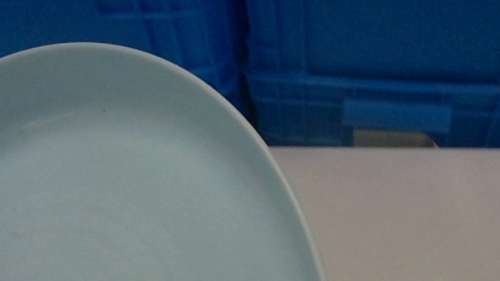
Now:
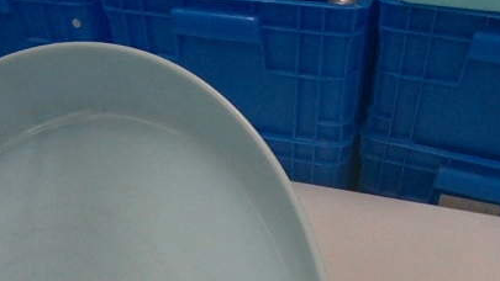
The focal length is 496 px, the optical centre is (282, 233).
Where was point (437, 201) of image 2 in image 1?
[351, 140]
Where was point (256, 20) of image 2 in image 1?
out of view
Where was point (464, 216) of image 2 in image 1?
[381, 156]
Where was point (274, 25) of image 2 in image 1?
out of view
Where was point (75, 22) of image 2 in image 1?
out of view
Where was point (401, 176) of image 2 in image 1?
[304, 117]
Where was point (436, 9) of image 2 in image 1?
out of view
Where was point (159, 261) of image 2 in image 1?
moved
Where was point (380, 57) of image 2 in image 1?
out of view
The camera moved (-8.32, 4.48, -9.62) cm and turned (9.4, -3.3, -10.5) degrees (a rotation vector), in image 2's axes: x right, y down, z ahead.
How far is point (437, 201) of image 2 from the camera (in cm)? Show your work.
Match in image 1: (351, 140)
Lens distortion: small
Corrected for the turn = (351, 140) rotated by (-9.4, 3.3, 10.5) degrees = (387, 238)
Shift in x = 387 - 437 = -50 px
Pixels from centre = 387 - 282 = 105 px
Depth = (focal length * move right - pixels from centre * move ahead) / shift = (496 * (-8.32) - 105 * (-9.62)) / (-50) = (-4126.72 - (-1010.1)) / (-50) = -3116.62 / (-50) = 62.3 cm
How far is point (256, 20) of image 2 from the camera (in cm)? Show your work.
Match in image 1: out of view, so can't triangulate
Estimated depth ≈ 51.7 cm
